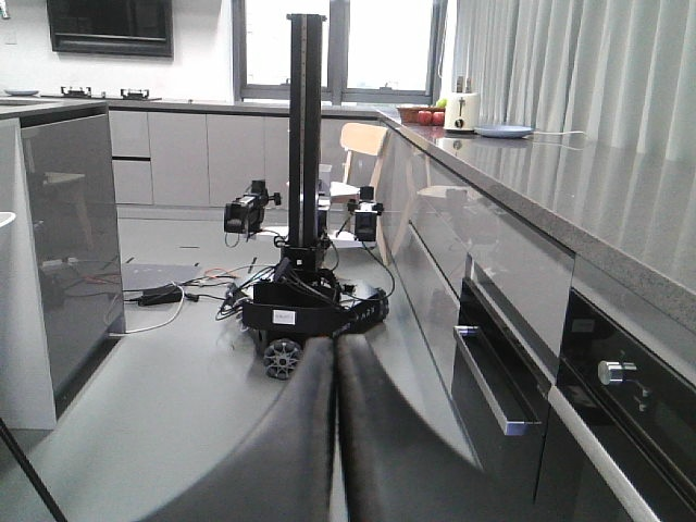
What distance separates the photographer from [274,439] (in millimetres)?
77

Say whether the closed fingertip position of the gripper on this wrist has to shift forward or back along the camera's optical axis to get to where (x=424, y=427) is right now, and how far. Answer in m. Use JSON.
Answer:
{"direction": "back", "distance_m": 0.041}

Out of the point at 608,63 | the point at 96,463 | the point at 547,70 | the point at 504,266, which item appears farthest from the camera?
the point at 547,70

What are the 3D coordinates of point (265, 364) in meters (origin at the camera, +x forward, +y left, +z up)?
(1.959, 0.249, -0.465)

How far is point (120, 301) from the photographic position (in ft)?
7.183

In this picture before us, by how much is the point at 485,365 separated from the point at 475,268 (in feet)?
0.813

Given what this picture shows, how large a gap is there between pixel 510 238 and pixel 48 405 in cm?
140.7

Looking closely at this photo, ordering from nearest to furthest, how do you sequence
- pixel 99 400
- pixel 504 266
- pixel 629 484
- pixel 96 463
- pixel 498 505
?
pixel 498 505
pixel 629 484
pixel 504 266
pixel 96 463
pixel 99 400

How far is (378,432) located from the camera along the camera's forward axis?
78mm

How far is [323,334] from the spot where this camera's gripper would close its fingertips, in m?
1.884

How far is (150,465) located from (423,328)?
1.076 meters

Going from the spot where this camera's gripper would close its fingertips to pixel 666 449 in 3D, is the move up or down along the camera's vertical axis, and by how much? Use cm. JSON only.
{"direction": "down", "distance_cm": 21.4}

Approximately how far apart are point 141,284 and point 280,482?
113.28 inches

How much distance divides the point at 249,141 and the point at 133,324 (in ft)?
6.667

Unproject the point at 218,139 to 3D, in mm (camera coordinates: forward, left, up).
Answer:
(4006, 865, 726)

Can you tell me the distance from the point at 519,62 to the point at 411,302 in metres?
1.504

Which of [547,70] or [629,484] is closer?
[629,484]

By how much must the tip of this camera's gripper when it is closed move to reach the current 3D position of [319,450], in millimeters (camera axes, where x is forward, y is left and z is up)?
(-47, 2, 1)

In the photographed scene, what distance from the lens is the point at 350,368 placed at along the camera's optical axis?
0.323ft

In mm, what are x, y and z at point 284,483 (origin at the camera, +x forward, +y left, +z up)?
(65, 6, -30)

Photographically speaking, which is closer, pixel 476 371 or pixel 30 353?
pixel 476 371

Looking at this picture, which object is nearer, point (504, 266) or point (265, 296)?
point (504, 266)

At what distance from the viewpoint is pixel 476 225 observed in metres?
1.358

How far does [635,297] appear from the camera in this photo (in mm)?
684

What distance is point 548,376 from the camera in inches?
36.56

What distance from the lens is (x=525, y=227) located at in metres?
1.033

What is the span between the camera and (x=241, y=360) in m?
2.027
